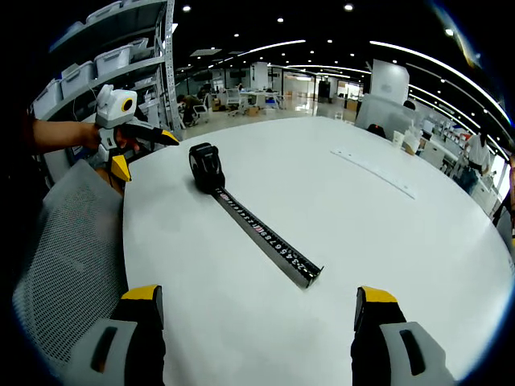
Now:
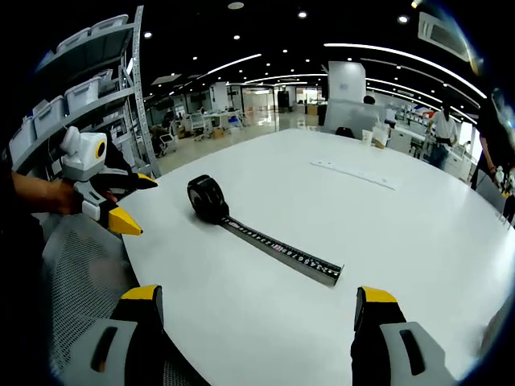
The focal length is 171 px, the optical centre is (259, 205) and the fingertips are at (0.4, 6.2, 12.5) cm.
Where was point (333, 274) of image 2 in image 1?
[308, 274]
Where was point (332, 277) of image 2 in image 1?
[306, 277]
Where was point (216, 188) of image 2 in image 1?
[214, 156]
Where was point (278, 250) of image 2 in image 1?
[258, 232]
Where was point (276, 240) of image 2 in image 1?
[259, 221]
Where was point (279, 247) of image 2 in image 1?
[260, 228]
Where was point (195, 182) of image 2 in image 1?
[195, 148]
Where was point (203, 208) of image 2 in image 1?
[198, 175]
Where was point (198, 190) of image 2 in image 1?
[196, 156]
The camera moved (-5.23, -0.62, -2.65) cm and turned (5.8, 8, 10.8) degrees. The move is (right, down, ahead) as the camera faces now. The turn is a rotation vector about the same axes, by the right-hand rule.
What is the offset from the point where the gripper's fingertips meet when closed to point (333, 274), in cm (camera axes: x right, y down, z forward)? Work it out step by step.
In image 1: (308, 274)
Lens distortion: too large to triangulate
Depth ≈ 19.9 cm
Right of the camera ≈ 9.8 cm
Down from the camera ≈ 9.2 cm
Offset = (right, down, depth) − fingertips = (9.8, 9.2, 19.9) − (0.4, 6.2, 12.5) = (9.4, 3.0, 7.4) cm
Between the fingers? no
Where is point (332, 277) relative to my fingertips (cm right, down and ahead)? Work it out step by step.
In image 1: (306, 277)
Lens distortion: too large to triangulate
Depth ≈ 19.6 cm
Right of the camera ≈ 9.6 cm
Down from the camera ≈ 9.5 cm
Offset = (right, down, depth) − fingertips = (9.6, 9.5, 19.6) − (0.4, 6.2, 12.5) = (9.2, 3.3, 7.1) cm
Between the fingers? no
